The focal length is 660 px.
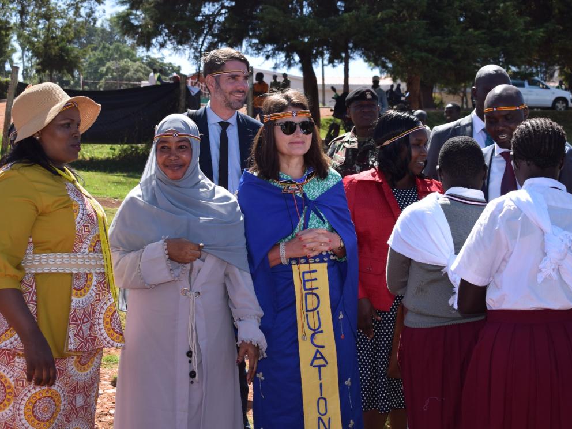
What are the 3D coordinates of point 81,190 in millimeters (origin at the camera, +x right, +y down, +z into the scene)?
(-1000, -117, 3213)

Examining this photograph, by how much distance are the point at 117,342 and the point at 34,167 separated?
2.98 feet

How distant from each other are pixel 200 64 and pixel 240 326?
650 inches

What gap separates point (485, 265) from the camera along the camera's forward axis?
268cm

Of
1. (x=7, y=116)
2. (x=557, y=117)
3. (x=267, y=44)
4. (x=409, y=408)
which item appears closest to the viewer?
(x=409, y=408)

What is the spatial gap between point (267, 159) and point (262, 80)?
1606cm

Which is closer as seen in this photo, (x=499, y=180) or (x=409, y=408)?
(x=409, y=408)

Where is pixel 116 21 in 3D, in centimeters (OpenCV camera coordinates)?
(-535, -611, 2082)

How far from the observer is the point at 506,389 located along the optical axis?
2.71m

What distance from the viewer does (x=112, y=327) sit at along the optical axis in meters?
3.16

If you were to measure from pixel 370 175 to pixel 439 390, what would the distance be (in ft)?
4.50

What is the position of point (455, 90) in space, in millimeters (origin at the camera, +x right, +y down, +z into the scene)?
(5448, -3968, 21234)

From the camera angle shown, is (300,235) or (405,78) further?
(405,78)

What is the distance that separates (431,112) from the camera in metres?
24.0

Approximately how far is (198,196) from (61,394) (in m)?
1.16

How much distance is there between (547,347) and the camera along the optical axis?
2657mm

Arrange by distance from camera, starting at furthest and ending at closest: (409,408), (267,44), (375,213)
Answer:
(267,44), (375,213), (409,408)

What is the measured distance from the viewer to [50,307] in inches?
118

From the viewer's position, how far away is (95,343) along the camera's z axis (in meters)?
3.11

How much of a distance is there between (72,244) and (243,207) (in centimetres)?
94

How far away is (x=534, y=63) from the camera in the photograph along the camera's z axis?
76.2 feet

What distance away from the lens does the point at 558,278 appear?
8.63ft

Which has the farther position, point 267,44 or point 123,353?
point 267,44
